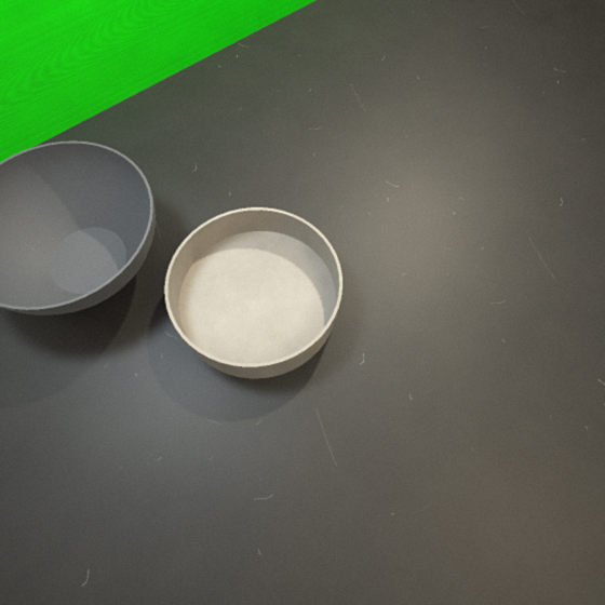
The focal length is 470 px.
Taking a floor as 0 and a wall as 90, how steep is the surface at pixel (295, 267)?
0°
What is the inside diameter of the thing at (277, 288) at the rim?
13.6 cm
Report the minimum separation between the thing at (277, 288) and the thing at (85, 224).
1.9 cm
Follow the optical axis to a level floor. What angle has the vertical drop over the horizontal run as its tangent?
66°
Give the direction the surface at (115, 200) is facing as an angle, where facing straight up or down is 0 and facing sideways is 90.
50°
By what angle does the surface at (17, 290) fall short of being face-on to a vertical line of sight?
52°
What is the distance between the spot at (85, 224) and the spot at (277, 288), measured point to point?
19.2 cm
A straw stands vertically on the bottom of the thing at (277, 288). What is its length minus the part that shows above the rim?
3.2 cm
